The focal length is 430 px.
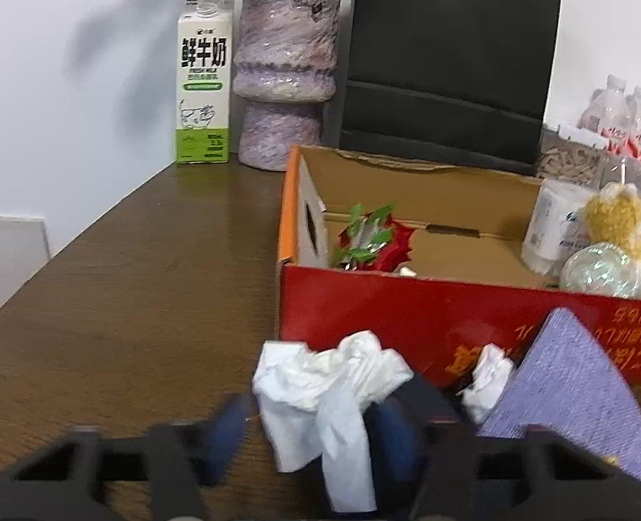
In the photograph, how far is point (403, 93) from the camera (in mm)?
501

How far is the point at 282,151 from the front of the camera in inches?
21.45

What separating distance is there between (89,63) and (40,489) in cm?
75.5

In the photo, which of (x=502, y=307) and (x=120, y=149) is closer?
(x=502, y=307)

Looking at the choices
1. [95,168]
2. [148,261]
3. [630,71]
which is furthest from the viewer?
[95,168]

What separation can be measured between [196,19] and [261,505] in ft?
1.81

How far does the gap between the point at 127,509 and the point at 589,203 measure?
0.38 metres

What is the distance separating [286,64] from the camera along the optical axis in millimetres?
480

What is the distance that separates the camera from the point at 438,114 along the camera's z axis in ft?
1.67

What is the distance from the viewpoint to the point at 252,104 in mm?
532

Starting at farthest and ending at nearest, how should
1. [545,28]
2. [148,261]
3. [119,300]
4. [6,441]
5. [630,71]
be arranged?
[630,71], [545,28], [148,261], [119,300], [6,441]

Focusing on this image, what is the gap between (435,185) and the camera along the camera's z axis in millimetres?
404

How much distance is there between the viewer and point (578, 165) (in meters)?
0.51

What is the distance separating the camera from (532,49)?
445mm

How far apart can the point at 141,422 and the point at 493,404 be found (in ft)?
0.56

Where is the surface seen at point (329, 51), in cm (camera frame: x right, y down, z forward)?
(1.2, -26.6, 50.2)

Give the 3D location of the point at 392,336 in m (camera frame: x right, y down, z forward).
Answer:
(0.035, 0.036, 0.201)

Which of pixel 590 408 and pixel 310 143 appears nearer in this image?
pixel 590 408

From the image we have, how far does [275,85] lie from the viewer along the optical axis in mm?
492

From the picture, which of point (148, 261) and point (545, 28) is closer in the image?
point (148, 261)

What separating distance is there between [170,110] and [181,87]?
5.30 inches

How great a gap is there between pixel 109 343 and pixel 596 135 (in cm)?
66.4

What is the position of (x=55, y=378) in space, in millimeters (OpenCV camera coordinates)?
(-149, 64, 201)
